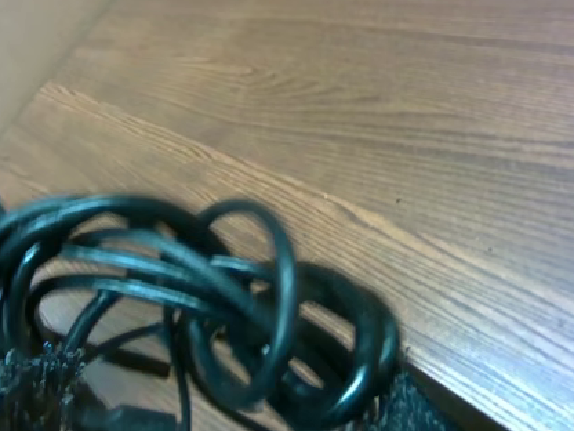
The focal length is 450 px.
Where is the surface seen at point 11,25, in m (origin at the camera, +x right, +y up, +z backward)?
(-0.494, 0.343, -0.741)

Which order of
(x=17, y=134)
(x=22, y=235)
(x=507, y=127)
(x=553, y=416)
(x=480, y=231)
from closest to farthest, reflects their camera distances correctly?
(x=22, y=235), (x=553, y=416), (x=480, y=231), (x=507, y=127), (x=17, y=134)

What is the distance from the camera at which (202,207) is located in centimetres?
49.1

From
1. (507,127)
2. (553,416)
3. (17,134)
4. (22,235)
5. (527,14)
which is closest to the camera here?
(22,235)

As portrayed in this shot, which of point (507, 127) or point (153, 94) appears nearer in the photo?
point (507, 127)

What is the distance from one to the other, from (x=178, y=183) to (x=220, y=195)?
67 mm

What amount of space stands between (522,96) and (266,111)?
0.25 m

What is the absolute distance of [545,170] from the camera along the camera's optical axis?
1.225ft

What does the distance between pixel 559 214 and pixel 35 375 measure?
0.37 m

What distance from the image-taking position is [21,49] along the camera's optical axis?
0.77 m

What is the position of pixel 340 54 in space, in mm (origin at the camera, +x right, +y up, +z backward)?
(59, 185, -525)

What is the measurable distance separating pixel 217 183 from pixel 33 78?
55.4 centimetres

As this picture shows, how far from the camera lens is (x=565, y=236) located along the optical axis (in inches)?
13.59

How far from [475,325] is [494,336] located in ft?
0.04

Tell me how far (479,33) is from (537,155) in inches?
6.05

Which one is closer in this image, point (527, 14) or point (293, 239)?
point (293, 239)

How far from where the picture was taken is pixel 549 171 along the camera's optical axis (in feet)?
1.22

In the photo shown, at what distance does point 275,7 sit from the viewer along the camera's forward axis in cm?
62.2

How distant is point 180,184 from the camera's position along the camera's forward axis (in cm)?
52.3

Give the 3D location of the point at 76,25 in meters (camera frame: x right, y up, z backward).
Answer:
(-0.414, 0.375, -0.829)

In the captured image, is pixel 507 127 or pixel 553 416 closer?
pixel 553 416

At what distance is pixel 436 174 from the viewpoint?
0.41 meters

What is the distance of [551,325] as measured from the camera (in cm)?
32.2
